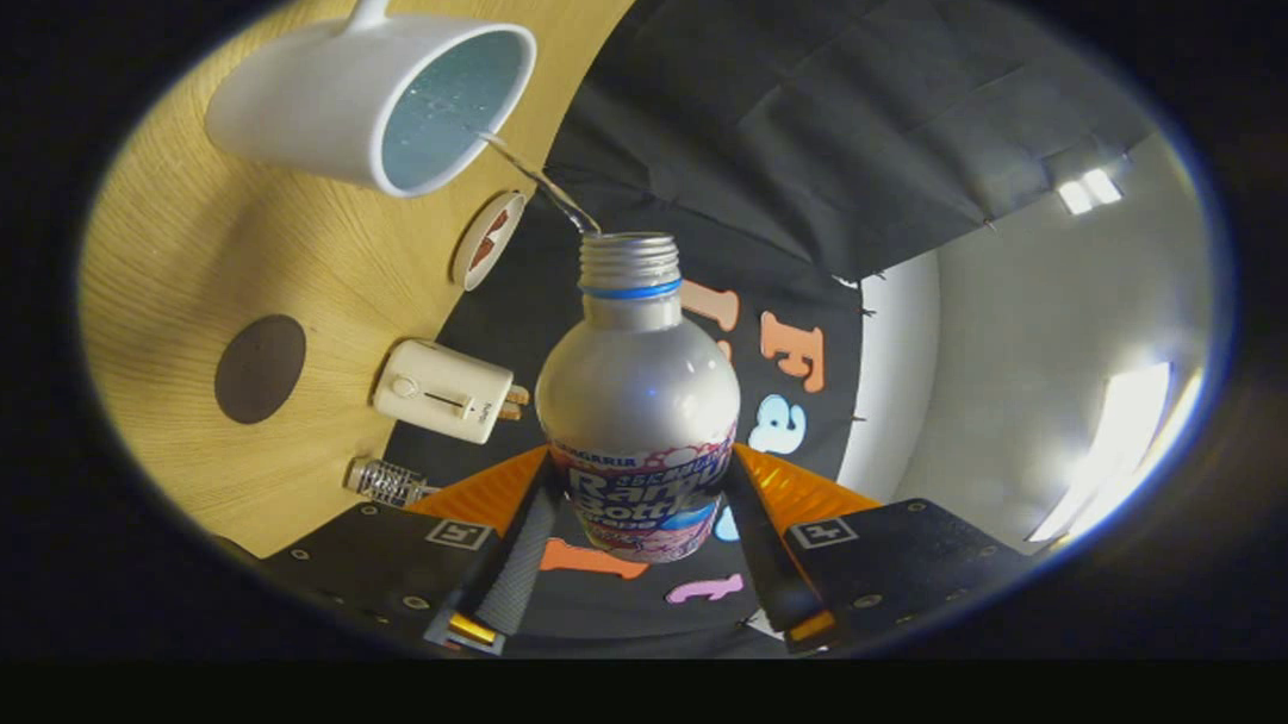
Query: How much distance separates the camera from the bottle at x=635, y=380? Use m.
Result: about 0.103m
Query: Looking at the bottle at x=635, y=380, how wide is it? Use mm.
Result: about 62mm
